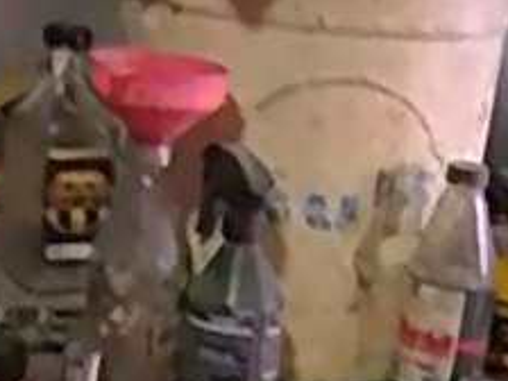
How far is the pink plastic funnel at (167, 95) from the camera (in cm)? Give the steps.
Edge pixels: (90, 84), (228, 84)
Real span ≈ 8.4 cm
Span in pixels = 228 - 90 = 138 px
Focal length ≈ 1500 px
Distance = focal length × real span / span in pixels = 1500 × 8.4 / 138 = 91.3 cm
